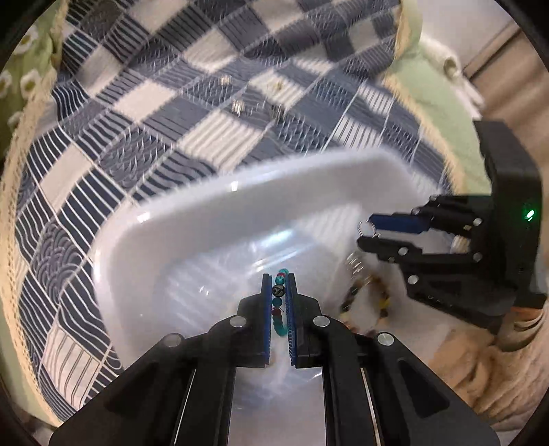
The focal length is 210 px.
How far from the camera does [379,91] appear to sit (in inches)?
13.41

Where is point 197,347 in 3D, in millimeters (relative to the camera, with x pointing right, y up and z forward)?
(-28, -43, 64)

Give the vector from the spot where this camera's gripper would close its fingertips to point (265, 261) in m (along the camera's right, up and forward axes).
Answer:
(-0.007, 0.005, 0.057)

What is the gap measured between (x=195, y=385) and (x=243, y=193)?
0.363 ft

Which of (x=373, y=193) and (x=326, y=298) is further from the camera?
(x=373, y=193)

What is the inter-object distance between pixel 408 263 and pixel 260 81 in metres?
0.316

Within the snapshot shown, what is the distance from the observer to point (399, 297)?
214 mm

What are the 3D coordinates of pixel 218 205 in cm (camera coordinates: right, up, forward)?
(-3.5, 1.4, 12.9)

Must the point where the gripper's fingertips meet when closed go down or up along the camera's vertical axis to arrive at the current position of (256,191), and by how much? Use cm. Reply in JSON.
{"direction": "up", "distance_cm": 5.9}

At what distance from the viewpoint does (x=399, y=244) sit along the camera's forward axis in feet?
0.476

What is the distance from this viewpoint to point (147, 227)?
109 mm

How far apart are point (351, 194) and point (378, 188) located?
32mm

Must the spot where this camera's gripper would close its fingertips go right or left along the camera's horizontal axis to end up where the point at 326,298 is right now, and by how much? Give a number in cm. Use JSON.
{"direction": "right", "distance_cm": 5.1}

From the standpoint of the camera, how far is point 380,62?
32.3 cm

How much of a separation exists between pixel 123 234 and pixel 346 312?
7.76 inches

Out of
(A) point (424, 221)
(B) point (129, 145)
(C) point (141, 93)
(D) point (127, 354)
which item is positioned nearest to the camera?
(D) point (127, 354)

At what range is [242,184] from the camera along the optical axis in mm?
128

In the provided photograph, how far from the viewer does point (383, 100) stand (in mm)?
329

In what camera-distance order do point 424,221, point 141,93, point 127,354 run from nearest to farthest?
1. point 127,354
2. point 424,221
3. point 141,93

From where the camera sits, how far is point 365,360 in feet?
0.200

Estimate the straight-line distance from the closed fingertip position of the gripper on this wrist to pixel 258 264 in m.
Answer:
0.056

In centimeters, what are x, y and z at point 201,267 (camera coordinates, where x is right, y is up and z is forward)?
(-6.1, -3.4, 17.2)

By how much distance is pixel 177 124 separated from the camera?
211 mm

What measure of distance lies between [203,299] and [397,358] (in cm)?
15.2

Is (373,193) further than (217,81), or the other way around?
(217,81)

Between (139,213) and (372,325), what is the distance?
23.5cm

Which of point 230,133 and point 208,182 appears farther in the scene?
point 230,133
